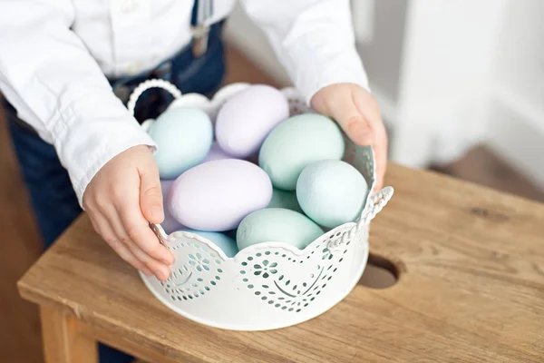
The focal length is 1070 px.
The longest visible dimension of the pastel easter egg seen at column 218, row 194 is 6.1 centimetres.
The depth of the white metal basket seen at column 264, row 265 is 60.3 centimetres.
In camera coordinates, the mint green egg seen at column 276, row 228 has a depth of 60.9 centimetres.
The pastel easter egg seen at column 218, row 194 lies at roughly 61.8 centimetres from the camera.
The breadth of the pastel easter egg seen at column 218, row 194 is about 4.1 centimetres.
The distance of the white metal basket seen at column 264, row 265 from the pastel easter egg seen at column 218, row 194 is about 5.0 centimetres.
